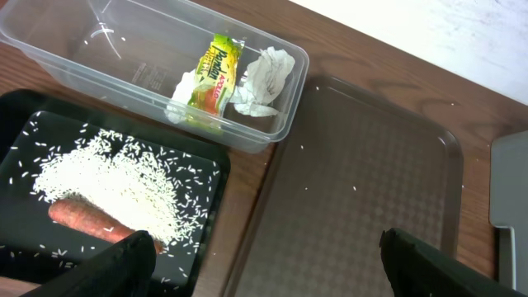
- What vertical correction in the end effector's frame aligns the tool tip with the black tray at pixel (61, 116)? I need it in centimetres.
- down by 4.1 cm
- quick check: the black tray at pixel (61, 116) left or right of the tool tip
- left
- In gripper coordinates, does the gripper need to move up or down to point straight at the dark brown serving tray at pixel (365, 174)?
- down
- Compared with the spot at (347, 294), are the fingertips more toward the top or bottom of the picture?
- top
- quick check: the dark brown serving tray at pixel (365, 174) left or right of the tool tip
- right
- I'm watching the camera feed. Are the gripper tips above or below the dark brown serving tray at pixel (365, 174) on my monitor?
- below
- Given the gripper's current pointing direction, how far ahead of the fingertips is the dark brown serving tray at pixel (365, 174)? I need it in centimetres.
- 28.0 cm
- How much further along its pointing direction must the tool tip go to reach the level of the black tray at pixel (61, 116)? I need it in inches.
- 10.1 in
